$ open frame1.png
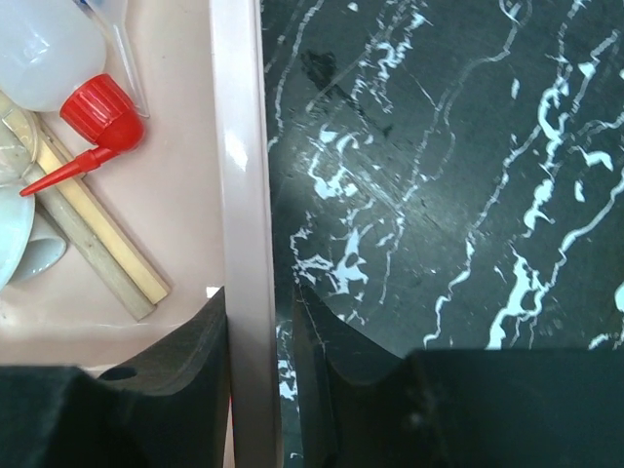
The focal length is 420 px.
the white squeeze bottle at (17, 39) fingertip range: 6 inches
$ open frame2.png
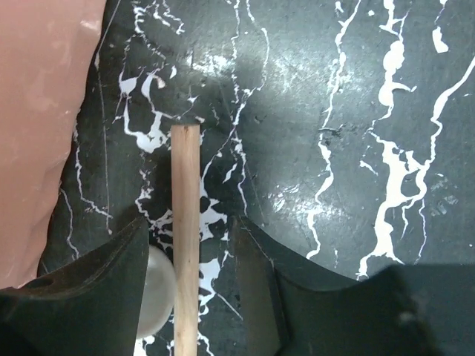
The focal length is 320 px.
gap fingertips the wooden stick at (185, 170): 1 inch
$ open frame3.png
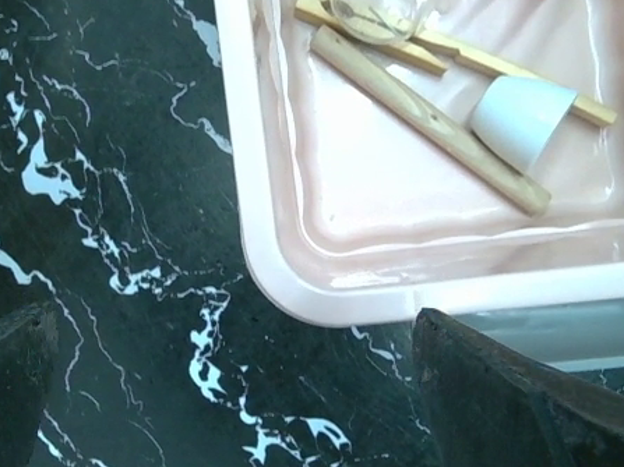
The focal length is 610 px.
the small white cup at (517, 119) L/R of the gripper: Right
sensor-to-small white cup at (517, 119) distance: 11 inches
